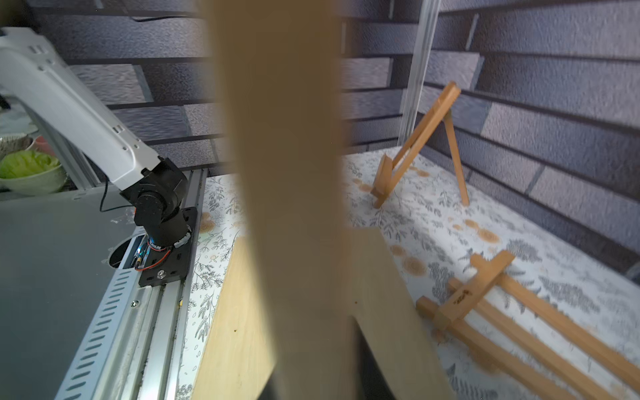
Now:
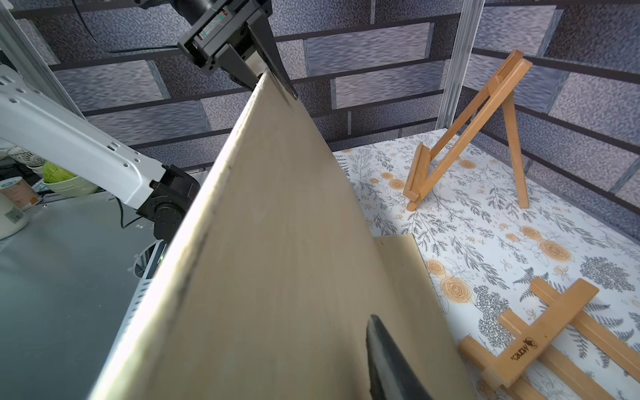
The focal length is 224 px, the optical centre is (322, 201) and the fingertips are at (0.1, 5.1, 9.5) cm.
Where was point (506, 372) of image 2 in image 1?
[449, 313]
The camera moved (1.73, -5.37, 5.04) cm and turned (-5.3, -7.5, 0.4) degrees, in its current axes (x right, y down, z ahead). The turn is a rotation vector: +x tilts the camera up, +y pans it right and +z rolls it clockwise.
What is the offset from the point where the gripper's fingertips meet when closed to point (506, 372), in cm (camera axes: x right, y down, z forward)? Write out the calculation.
Same point in image 1: (449, 313)
Lens distortion: small
With the camera's turn undone = (449, 313) rotated by (5.3, 7.5, -0.4) degrees = (485, 296)
Disparity in y = 296 - 372 = -76 px
Pixels from centre = 296 - 201 = 95 px
Depth = (focal length · move down - pixels from centre · move ahead) / disparity = (224 · (-5.37) - 95 · 5.04) / (-76) = (-1202.88 - 478.8) / (-76) = -1681.68 / (-76) = 22.1 cm
Right of the camera ≈ 18.1 cm
Down from the camera ≈ 15.8 cm
From the fingertips = (right, down, depth) - fingertips = (18.1, 15.8, 22.1) - (0.1, 5.1, 9.5) = (18.0, 10.7, 12.6) cm
Between the fingers? no
